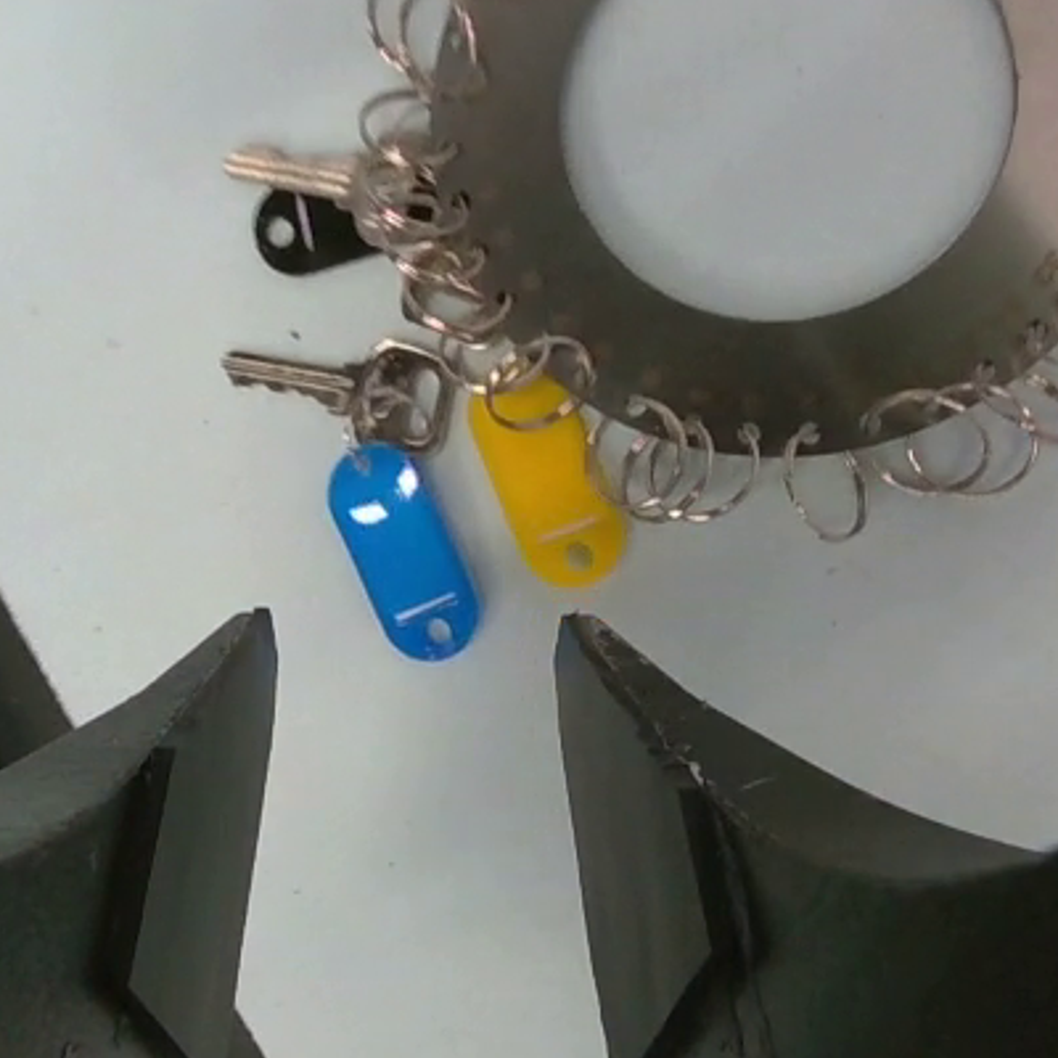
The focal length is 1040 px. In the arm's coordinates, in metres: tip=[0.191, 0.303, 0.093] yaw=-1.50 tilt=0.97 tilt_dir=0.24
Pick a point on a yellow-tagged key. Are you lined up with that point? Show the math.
Yellow-tagged key: at (572, 532)
Where the gripper would land, going straight down: (500, 618)
Gap right in the picture ≈ 0.016 m
Gap up in the picture ≈ 0.018 m
Picture right, in the arm's axes = (cos(yaw), sin(yaw)) = (cos(-1.50), sin(-1.50)) = (0.071, -0.997)
Picture up, in the arm's axes = (-sin(yaw), cos(yaw)) = (0.997, 0.071)
Move = gap right × picture right + gap up × picture up = 0.016 × (0.071, -0.997) + 0.018 × (0.997, 0.071) = (0.019, -0.015) m
Target = tip + move = (0.191, 0.303) + (0.019, -0.015) = (0.210, 0.288) m
Distance to move = √(0.019² + (-0.015)²) = 0.024 m
Lined up (within 0.02 m)? 0.024 ≥ 0.02, so no
